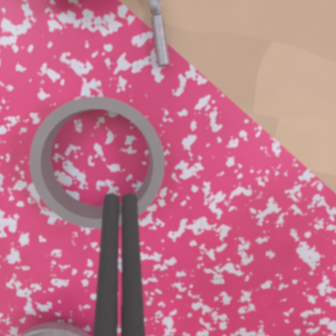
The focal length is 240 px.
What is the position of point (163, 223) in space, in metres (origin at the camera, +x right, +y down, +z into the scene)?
(-0.006, 0.045, 0.201)

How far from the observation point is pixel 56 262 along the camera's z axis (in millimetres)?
191

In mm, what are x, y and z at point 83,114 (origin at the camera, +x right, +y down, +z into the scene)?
(-63, -40, 170)

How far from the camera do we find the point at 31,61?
0.509ft

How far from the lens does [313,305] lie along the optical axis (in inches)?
9.57

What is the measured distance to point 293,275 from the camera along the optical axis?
0.232 m

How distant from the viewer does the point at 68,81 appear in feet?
0.535

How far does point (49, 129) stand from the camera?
145 mm

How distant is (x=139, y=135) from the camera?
0.181 m

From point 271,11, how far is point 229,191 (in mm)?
127

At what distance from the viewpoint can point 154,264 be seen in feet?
0.681

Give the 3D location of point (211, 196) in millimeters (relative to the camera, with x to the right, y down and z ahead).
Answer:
(32, 23, 203)

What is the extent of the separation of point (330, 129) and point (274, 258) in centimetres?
11.1

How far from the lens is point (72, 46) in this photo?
0.159 metres
